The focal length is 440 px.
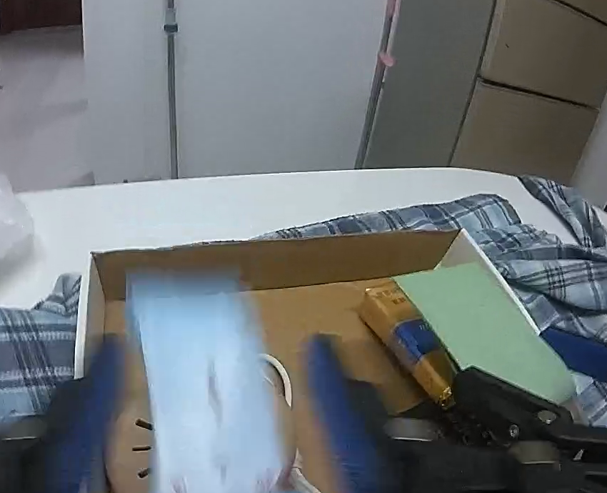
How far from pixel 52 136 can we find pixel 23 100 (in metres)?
0.538

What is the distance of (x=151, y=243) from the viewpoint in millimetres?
295

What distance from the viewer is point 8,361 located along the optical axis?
162 millimetres

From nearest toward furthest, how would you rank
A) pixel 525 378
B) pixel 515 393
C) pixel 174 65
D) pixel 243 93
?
pixel 515 393
pixel 525 378
pixel 174 65
pixel 243 93

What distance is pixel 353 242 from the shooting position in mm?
263

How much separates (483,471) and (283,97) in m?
1.351

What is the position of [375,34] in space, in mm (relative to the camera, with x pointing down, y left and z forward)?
(-656, -251, 1264)

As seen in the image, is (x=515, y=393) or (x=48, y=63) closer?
(x=515, y=393)

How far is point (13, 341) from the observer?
0.170 meters

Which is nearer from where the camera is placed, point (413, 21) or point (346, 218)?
point (346, 218)

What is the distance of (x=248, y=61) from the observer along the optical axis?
121.4cm

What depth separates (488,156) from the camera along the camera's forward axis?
3.502 feet

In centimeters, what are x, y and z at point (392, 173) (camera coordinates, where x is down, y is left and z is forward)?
(-7.3, -9.2, 43.6)

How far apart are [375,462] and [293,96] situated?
53.24 inches

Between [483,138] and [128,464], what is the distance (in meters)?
1.083

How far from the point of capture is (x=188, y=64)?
3.827 feet

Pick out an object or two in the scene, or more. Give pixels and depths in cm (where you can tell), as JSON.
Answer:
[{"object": "shallow cardboard box", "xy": [103, 470]}, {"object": "light blue wipes pack", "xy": [210, 413]}, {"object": "yellow-blue pack", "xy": [410, 349], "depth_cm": 22.5}]

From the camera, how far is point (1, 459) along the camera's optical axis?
2.37 inches
